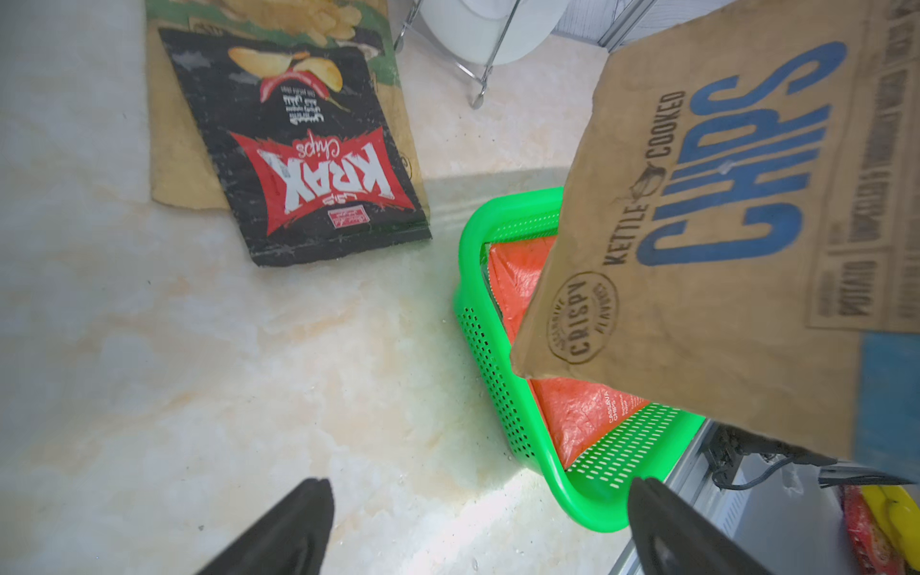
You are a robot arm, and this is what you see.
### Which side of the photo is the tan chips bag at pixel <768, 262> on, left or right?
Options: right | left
right

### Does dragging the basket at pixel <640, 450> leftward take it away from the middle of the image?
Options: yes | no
no

